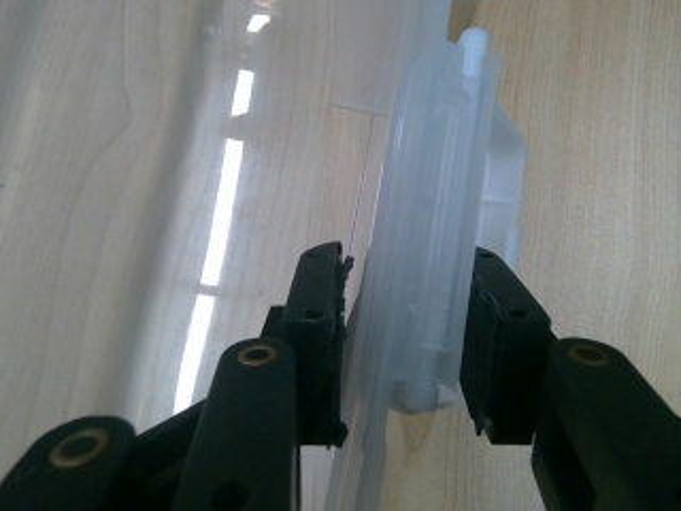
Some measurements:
Operator: What is the distance between the camera and the spot at (492, 473) in inches?
Robot: 6 inches from the camera.
Operator: Based on this photo, what's the distance between the spot at (665, 147) and the spot at (543, 64) in inches?
Robot: Roughly 2 inches in a straight line.
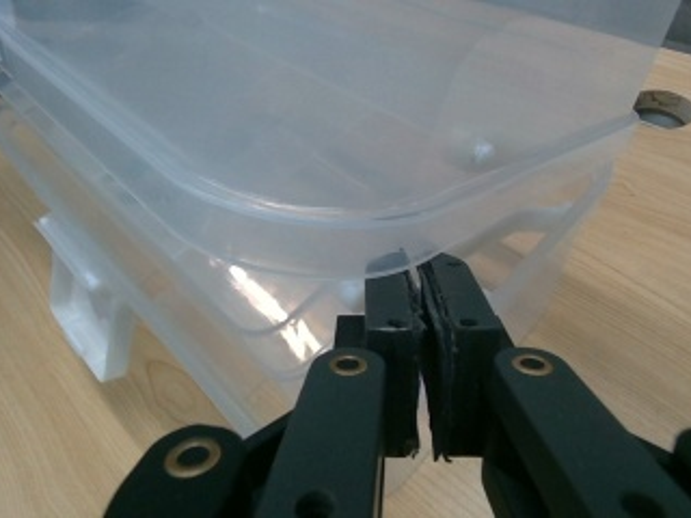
Operator: What is the distance between the camera and the spot at (111, 491) in inches?
Robot: 9 inches from the camera.
Operator: Based on this photo, what's the distance between the spot at (111, 491) and the spot at (89, 346) in inches?
Robot: Roughly 3 inches in a straight line.
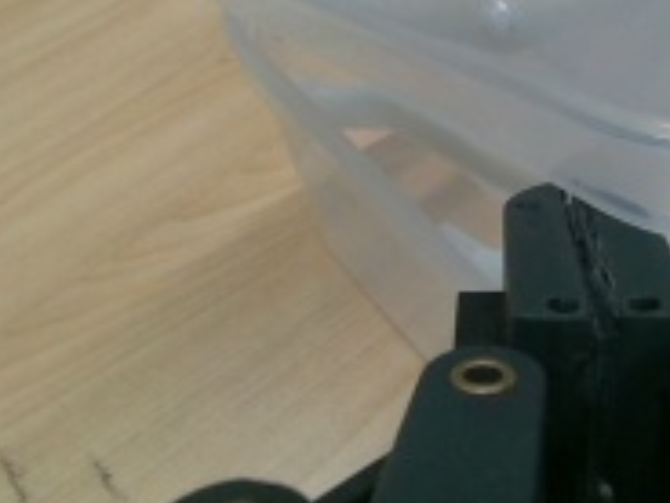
Operator: What is the distance between the camera and the spot at (191, 89) in inches?
Robot: 12 inches from the camera.
Operator: Based on this photo, what's the distance between the spot at (191, 89) and the spot at (318, 410) in inches?
Robot: Roughly 6 inches in a straight line.
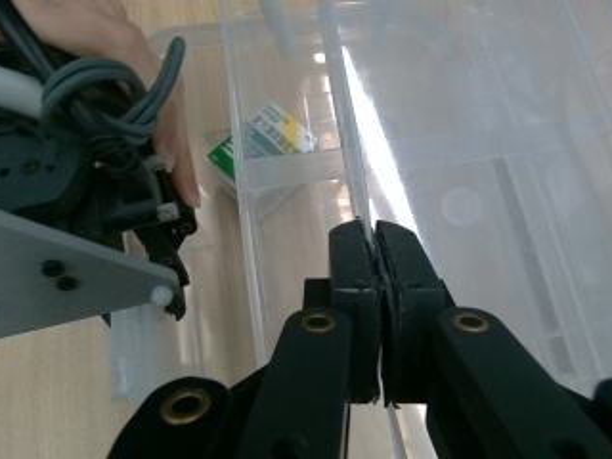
Operator: What is the distance between the camera and the spot at (555, 393) in inches?
Robot: 2 inches from the camera.
Operator: Based on this photo, what's the distance between the spot at (102, 352) and the spot at (209, 132) in inches?
Robot: Roughly 7 inches in a straight line.
